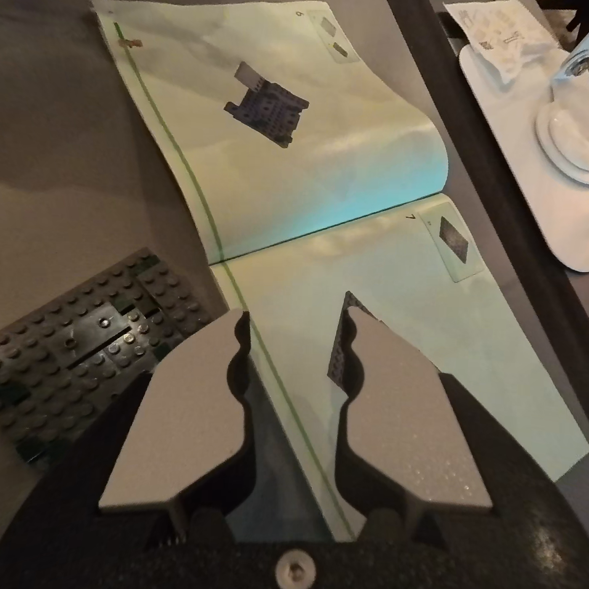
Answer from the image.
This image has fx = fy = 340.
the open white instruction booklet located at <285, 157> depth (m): 0.207
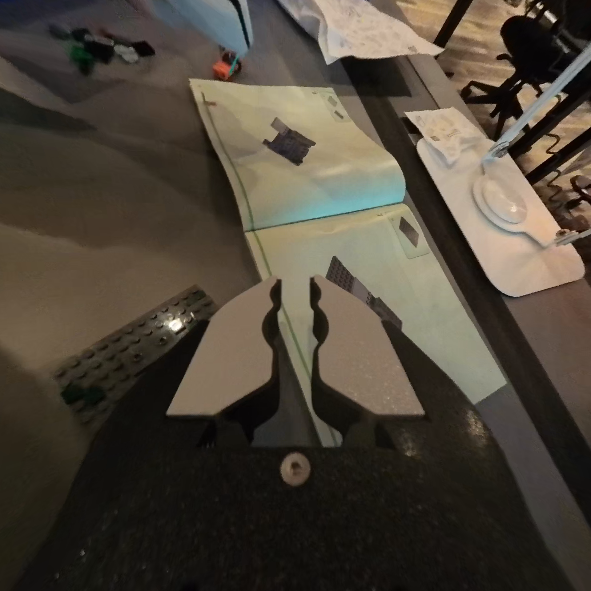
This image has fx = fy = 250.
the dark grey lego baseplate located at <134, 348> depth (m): 0.159
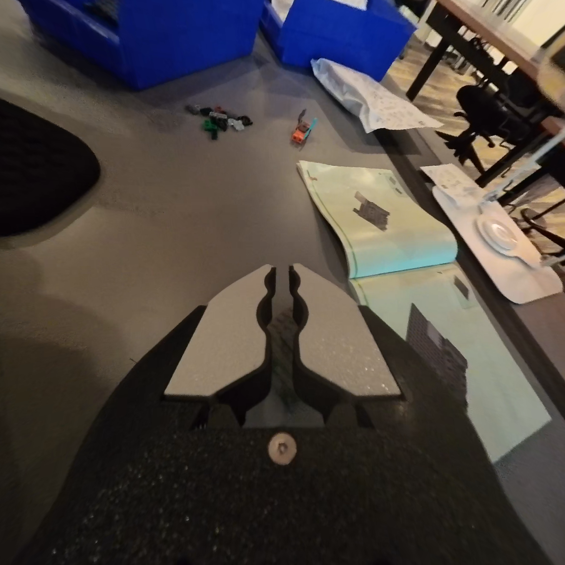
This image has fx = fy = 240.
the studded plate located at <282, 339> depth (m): 0.211
